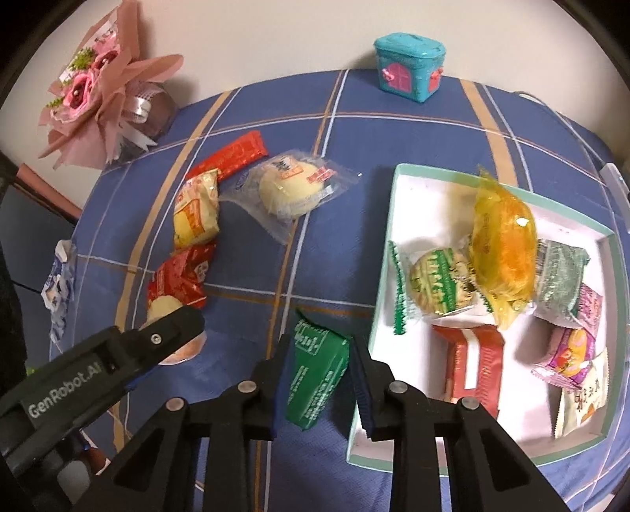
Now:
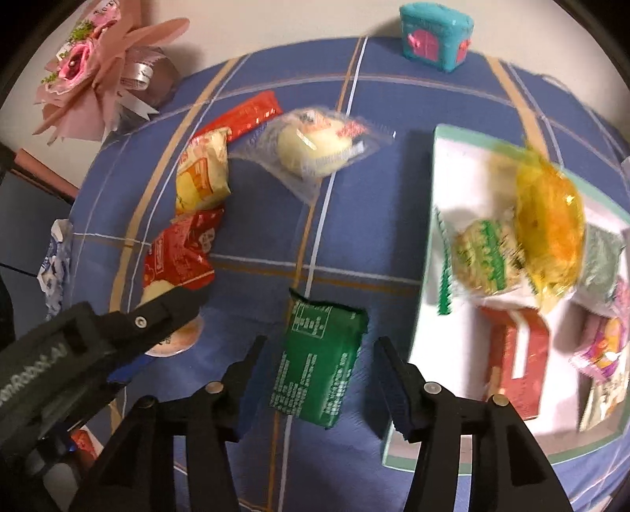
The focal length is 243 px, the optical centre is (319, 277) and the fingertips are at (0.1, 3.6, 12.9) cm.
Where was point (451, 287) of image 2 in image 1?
[406, 310]
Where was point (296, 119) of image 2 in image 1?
[273, 167]
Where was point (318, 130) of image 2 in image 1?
[292, 177]
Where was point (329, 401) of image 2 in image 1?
[310, 408]
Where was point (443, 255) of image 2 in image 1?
[398, 283]
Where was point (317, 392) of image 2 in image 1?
[301, 399]
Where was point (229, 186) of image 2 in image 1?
[219, 225]
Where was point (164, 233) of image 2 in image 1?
[165, 264]
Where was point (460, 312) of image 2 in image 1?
[415, 331]
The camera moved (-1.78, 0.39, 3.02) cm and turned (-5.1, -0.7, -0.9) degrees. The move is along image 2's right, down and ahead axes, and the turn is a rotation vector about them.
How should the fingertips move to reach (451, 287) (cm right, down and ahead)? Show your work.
Match in image 1: (406, 310)
Lens distortion: too large to triangulate
Estimated depth ~ 13.1 cm
Right of the camera ~ 8.0 cm
Down from the camera ~ 0.6 cm
Offset = (right, down, depth) - fingertips = (8.0, 0.6, 13.1) - (0.1, 3.6, 12.9) = (7.9, -3.0, 0.2) cm
Between the fingers? no
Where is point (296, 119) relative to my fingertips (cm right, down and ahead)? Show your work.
Match in image 1: (273, 167)
Lens distortion: significant, but it mostly cancels in the depth
With the camera's turn undone = (273, 167) rotated by (5.1, 0.7, 0.9) degrees = (276, 139)
Shift in x = 276 - 296 = -20 px
Pixels from centre = 276 - 319 = -43 px
Depth = (focal length * move right - pixels from centre * move ahead) / shift = (243 * (-1.78) - (-43) * 3.02) / (-20) = (-432.54 - (-129.86)) / (-20) = -302.68 / (-20) = 15.1 cm
Right of the camera ~ -1.7 cm
Down from the camera ~ -11.6 cm
Offset = (right, down, depth) - fingertips = (-1.7, -11.6, 15.1) - (0.1, 3.6, 12.9) = (-1.8, -15.2, 2.2) cm
Between the fingers? no
